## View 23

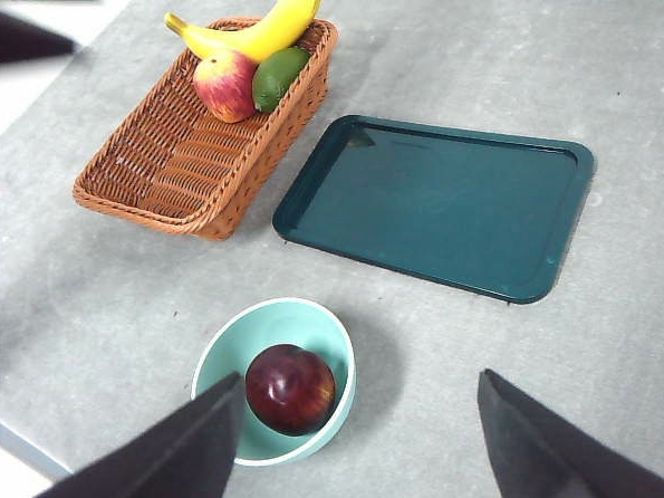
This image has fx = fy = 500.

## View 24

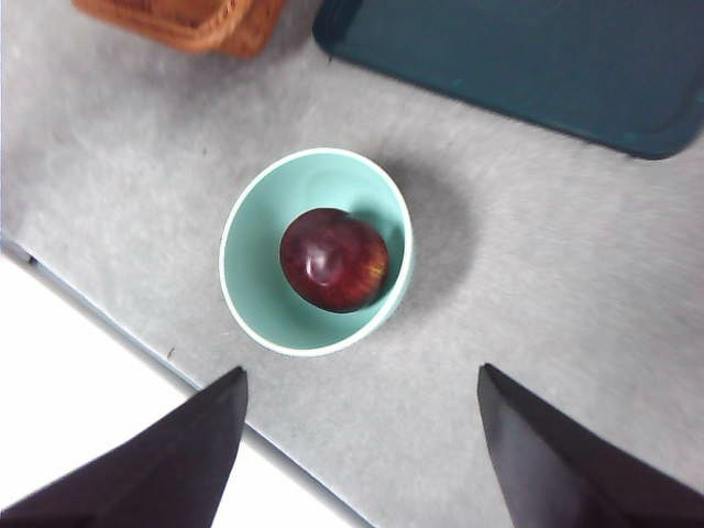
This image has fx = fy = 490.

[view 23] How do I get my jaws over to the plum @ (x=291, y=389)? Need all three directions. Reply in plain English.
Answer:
You'd move 0.046 meters left, 0.127 meters down and 0.181 meters forward.
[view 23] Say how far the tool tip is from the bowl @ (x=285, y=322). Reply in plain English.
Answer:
That's about 0.281 meters.
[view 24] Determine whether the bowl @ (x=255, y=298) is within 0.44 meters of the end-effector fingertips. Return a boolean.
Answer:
True
